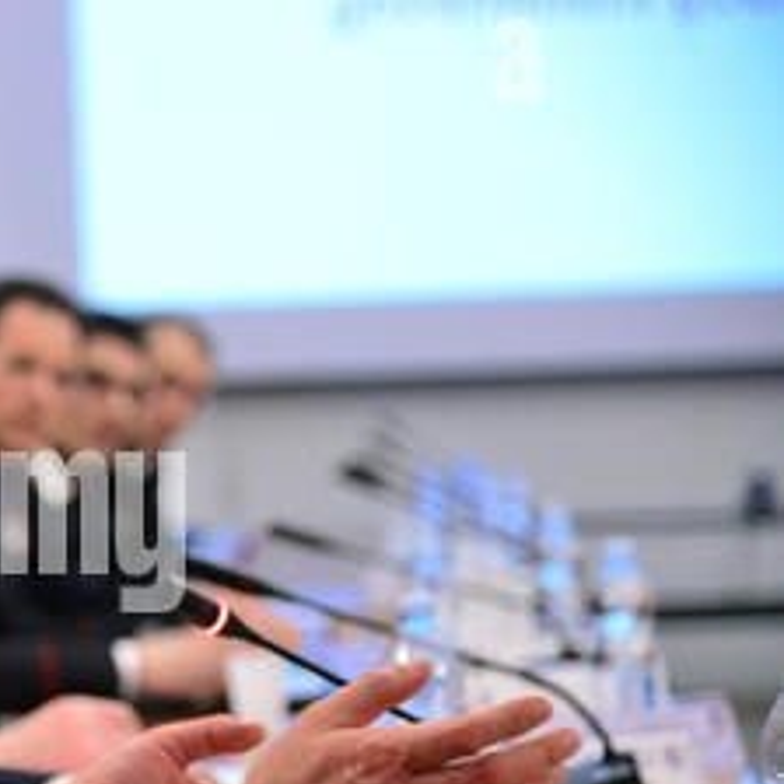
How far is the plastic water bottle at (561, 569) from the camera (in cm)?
453.3
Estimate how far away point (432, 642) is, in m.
3.58
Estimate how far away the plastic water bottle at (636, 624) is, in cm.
379.0
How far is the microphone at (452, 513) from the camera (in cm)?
567.8
